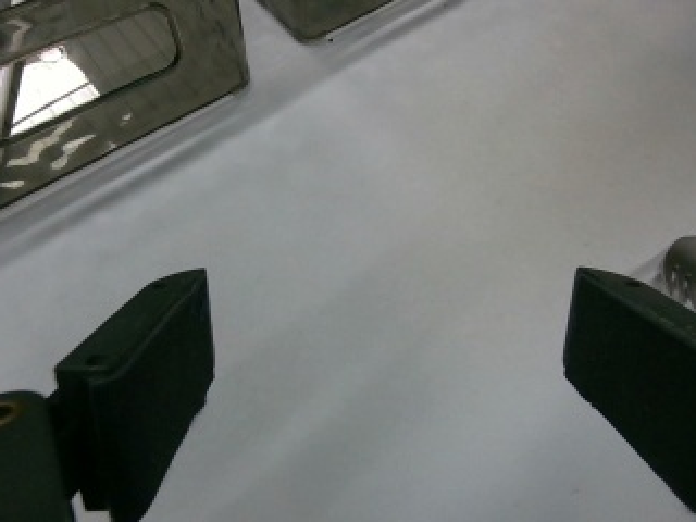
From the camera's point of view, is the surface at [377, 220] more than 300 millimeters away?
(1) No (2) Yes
1
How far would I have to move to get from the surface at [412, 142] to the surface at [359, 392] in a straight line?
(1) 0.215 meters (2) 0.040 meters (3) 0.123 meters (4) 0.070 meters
3
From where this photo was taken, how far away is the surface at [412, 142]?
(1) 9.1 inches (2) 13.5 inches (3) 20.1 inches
1
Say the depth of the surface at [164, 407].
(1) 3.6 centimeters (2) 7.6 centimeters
2
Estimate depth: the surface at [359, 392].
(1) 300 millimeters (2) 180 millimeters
2
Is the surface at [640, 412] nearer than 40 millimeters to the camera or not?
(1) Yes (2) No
2
